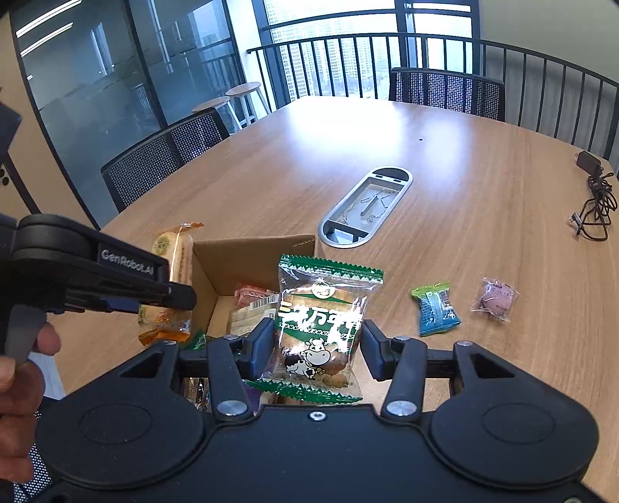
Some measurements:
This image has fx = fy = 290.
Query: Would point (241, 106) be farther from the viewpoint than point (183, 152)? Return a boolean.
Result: true
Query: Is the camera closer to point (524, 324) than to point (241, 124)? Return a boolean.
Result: true
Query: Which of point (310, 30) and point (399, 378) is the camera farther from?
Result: point (310, 30)
